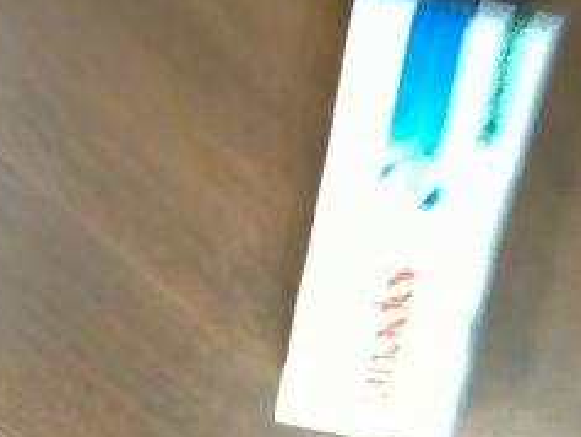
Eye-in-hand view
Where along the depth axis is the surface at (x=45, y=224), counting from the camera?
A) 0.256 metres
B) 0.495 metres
A

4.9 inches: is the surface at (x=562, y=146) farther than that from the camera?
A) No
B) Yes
B

